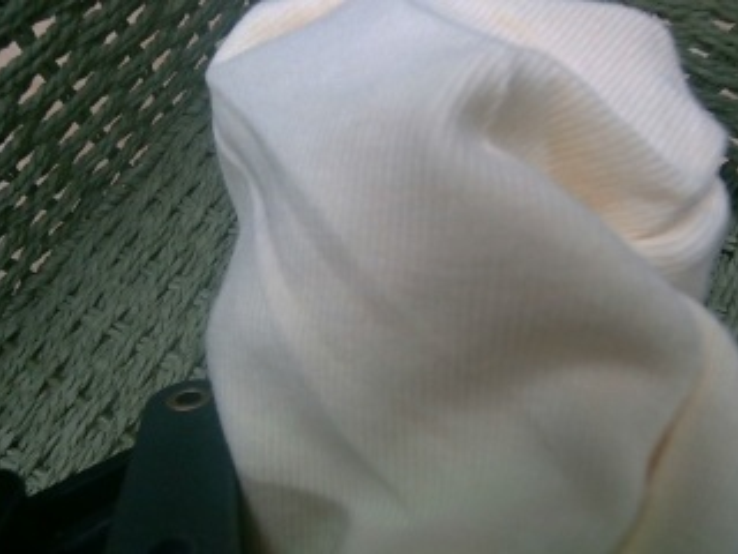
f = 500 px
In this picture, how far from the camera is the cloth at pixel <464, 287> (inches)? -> About 2 inches.
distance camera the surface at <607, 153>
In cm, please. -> About 6 centimetres.
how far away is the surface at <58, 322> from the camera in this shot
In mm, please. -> About 176 millimetres.
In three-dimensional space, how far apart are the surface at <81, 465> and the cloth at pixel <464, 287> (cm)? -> About 15 centimetres.
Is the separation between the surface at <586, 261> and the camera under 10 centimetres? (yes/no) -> Yes.
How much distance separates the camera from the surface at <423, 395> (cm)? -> About 6 centimetres.
